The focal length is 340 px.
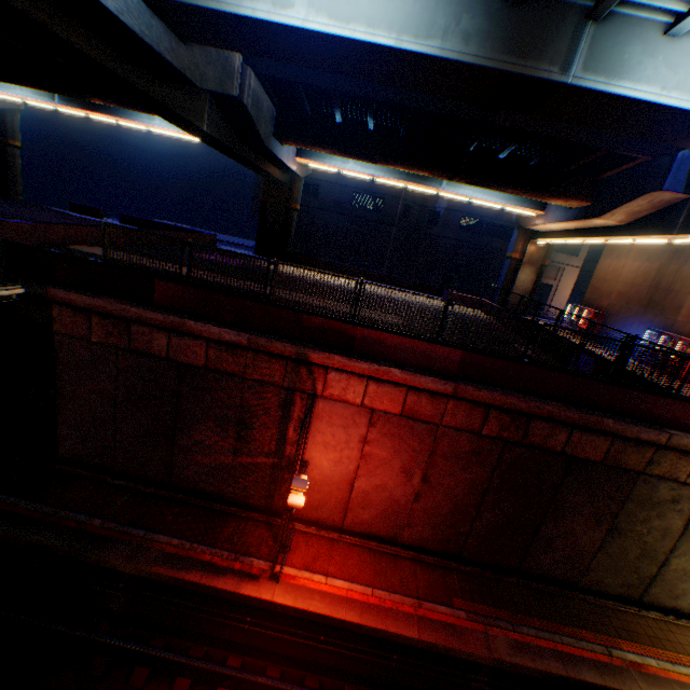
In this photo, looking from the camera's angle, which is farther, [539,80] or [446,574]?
[446,574]

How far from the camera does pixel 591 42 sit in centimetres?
785

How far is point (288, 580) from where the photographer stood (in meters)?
9.82

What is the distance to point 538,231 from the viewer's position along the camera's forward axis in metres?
27.1

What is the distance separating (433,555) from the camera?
1152 centimetres

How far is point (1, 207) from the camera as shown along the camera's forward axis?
2459 cm

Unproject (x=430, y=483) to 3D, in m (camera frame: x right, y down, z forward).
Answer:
(2.71, 4.37, 10.89)

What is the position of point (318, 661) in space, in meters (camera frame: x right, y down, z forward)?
(-0.71, 8.45, 9.21)

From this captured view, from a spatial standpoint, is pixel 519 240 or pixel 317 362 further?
pixel 519 240

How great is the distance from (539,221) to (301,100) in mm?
17572

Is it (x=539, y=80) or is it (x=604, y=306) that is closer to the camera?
(x=539, y=80)

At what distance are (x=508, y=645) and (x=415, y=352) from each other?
27.5 ft

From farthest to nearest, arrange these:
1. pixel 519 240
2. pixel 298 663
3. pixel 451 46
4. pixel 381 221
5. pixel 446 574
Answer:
pixel 381 221 → pixel 519 240 → pixel 446 574 → pixel 298 663 → pixel 451 46

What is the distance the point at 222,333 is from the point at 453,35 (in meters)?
9.34

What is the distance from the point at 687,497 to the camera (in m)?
10.2

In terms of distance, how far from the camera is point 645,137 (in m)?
9.80

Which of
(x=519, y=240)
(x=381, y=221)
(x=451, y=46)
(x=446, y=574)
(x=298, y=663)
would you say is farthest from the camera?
(x=381, y=221)

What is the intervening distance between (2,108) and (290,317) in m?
38.1

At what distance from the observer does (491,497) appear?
1082 cm

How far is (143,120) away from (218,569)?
2872 centimetres

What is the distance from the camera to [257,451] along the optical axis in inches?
438

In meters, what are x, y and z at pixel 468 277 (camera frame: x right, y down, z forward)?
(15.63, -8.53, 43.69)

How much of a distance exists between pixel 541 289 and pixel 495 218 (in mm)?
11119
